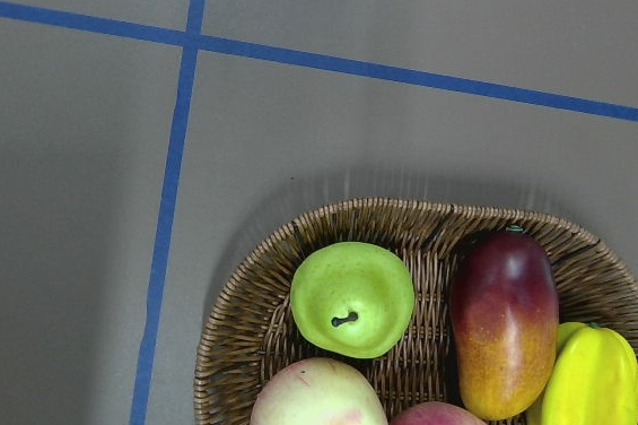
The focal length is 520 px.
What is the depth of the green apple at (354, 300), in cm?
30.9
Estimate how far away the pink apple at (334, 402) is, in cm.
31.0
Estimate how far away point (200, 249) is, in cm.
35.3
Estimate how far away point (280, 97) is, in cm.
36.0
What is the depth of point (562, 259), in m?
0.36
